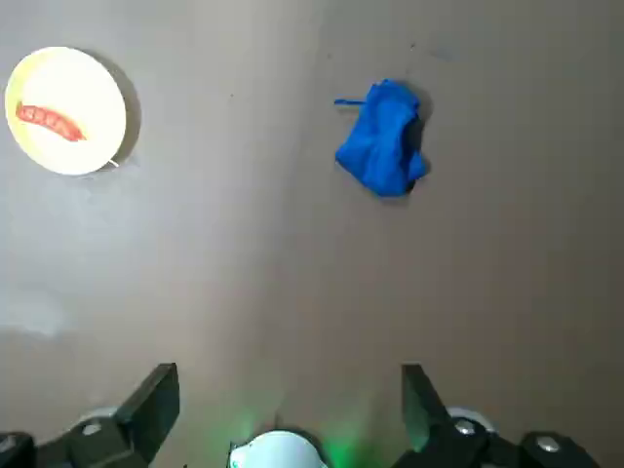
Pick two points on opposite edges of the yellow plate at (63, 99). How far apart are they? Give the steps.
True size ≈ 18.7 cm
Edges: (65, 48), (65, 174)
Size in pixels = 174 − 48 = 126 px
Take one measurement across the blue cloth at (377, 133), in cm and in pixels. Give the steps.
True size ≈ 16.1 cm
Edges: (373, 86), (384, 196)
Size in pixels = √((384 − 373)² + (196 − 86)²) = 111 px
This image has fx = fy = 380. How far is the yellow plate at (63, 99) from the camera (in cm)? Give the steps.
Distance from the camera = focal length × true size / size in pixels = 380 × 18.7 / 126 = 56.4 cm
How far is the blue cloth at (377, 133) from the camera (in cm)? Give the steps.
Distance from the camera = focal length × true size / size in pixels = 380 × 16.1 / 111 = 55.1 cm
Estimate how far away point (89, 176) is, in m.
0.60
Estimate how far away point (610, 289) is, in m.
0.61
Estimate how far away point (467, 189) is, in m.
0.59
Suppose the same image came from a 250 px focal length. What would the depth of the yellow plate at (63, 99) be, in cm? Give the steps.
Distance from the camera = focal length × true size / size in pixels = 250 × 18.7 / 126 = 37.1 cm
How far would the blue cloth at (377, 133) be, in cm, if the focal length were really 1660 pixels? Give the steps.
Distance from the camera = focal length × true size / size in pixels = 1660 × 16.1 / 111 = 240.8 cm
